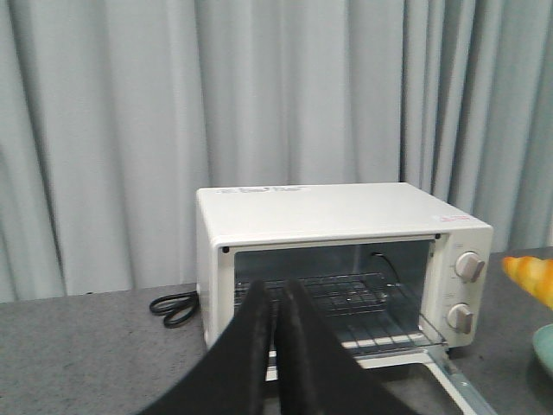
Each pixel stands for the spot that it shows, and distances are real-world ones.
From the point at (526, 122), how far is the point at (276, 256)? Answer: 62.2 centimeters
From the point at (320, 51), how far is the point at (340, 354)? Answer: 68.1 centimeters
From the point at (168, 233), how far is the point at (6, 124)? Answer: 28.6 centimeters
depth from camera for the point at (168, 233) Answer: 73.1 centimeters
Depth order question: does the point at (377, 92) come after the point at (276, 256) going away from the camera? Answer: yes
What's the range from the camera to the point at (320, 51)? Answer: 70.5 centimeters
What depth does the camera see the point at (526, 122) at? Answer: 89.3 centimeters
